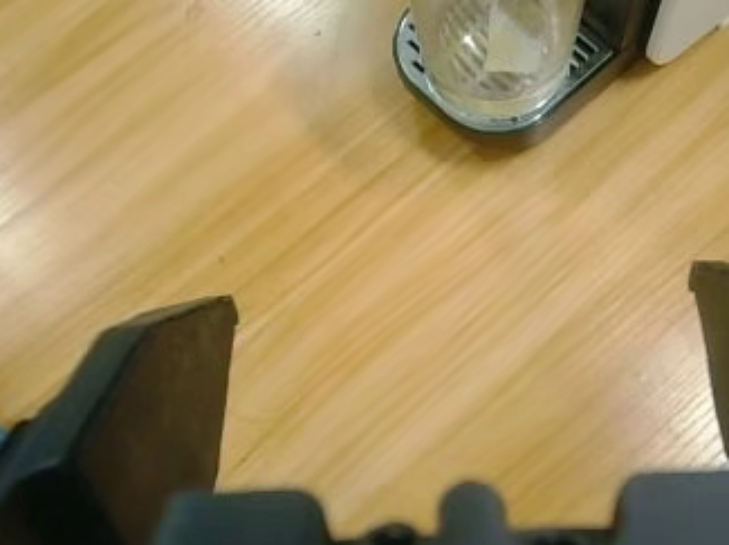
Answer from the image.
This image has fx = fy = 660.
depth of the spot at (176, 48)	14 in
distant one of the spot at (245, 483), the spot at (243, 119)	The spot at (243, 119)
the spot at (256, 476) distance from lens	11 in
